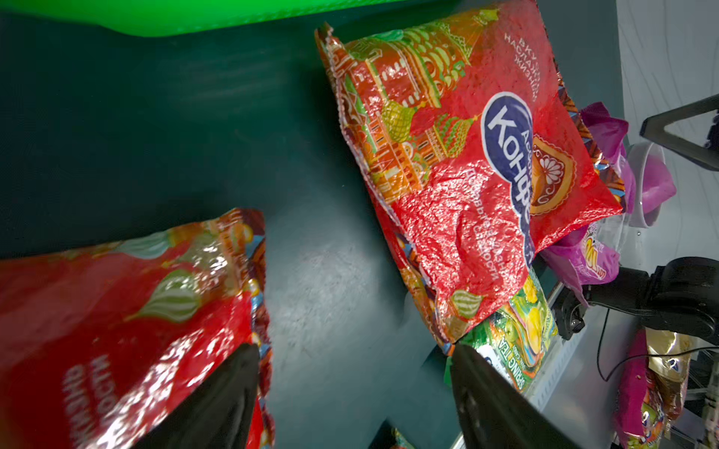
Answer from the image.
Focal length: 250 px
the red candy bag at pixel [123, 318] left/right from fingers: Left by 8 cm
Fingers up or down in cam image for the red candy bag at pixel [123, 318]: Up
